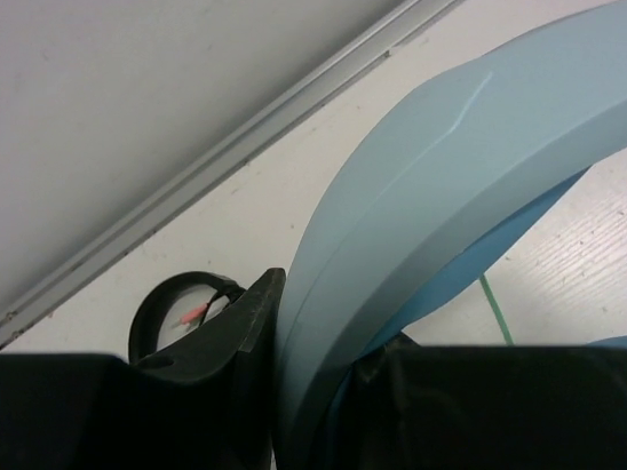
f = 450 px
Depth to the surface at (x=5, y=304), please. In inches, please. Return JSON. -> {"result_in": 24.6}
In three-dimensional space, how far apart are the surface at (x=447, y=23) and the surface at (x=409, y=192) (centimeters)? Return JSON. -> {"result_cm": 48.6}
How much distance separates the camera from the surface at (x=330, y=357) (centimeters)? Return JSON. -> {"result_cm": 8.0}
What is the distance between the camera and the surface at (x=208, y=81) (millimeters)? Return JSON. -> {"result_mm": 494}
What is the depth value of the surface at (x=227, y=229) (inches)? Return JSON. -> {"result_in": 20.3}
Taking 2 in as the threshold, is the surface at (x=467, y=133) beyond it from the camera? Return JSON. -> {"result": true}
